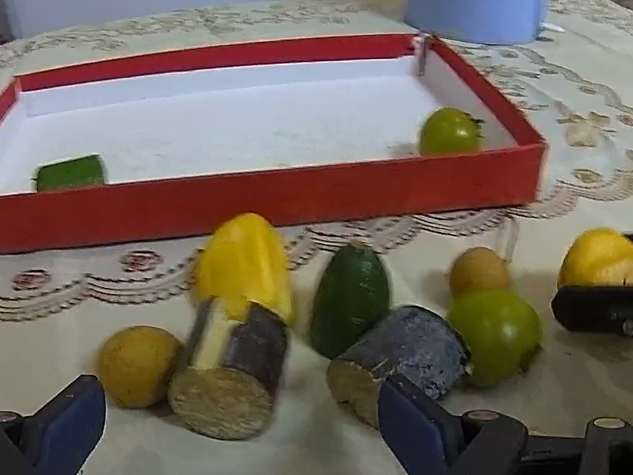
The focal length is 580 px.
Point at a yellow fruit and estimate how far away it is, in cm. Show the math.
Location: (138, 358)
Endpoints: (120, 406), (148, 327)
Size in pixels = sqrt((148 - 120)^2 + (406 - 327)^2) = 84 px
Real size ≈ 2.9 cm
Distance = focal length * real size / size in pixels = 580 * 2.9 / 84 = 20.0 cm
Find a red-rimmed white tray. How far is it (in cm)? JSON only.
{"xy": [297, 130], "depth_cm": 36.1}
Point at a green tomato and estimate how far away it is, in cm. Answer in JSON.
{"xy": [496, 324], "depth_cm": 17.6}
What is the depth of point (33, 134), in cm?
39.0
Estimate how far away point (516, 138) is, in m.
0.298
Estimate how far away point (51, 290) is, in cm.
25.1
